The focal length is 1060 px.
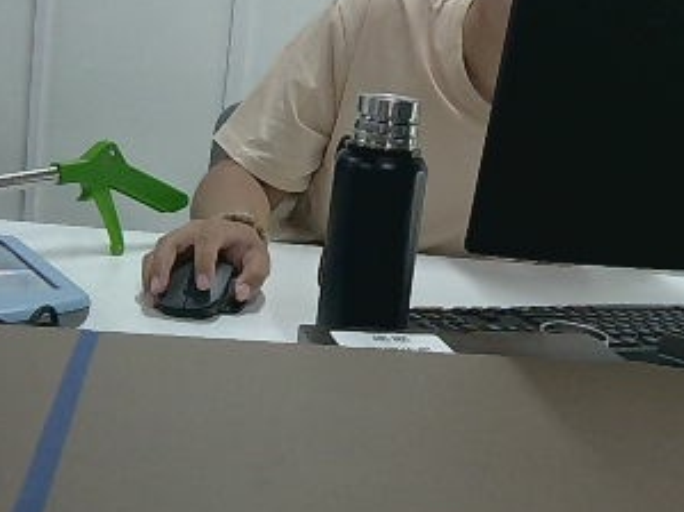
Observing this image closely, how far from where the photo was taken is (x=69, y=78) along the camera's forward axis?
2270 mm

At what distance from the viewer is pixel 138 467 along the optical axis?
420mm

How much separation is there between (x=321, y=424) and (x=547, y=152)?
30.3 cm

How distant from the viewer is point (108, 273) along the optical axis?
3.491 ft

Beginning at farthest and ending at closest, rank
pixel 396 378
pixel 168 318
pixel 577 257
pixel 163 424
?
pixel 168 318, pixel 577 257, pixel 396 378, pixel 163 424

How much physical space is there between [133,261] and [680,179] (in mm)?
594

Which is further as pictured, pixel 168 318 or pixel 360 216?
pixel 168 318

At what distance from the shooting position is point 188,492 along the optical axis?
1.322 ft

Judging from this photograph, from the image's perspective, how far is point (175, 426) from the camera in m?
0.461

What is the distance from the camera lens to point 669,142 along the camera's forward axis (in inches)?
28.48

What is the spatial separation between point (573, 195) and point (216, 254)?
15.01 inches

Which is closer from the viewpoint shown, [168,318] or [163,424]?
[163,424]

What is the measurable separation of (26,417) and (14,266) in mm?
510

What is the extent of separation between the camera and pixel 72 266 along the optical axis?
107.7 centimetres

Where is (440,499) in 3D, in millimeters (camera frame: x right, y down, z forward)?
(39, 97, 422)

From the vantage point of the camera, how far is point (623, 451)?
491 millimetres

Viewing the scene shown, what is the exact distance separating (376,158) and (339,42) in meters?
0.517

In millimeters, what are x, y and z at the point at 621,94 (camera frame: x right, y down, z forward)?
(189, -109, 704)

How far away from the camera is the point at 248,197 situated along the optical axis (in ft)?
4.014

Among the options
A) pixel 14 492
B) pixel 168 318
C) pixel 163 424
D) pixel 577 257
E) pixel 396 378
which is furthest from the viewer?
pixel 168 318

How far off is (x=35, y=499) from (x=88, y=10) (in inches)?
78.66

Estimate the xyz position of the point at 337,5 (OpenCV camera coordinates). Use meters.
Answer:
(-0.005, -0.301, 1.264)

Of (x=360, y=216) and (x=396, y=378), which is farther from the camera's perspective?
(x=360, y=216)
